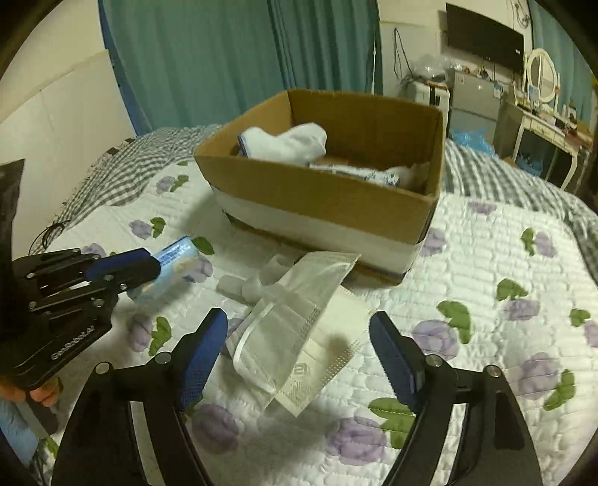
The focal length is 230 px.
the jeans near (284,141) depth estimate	Not in this picture.
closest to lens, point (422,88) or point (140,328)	Point (140,328).
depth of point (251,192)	19 centimetres.
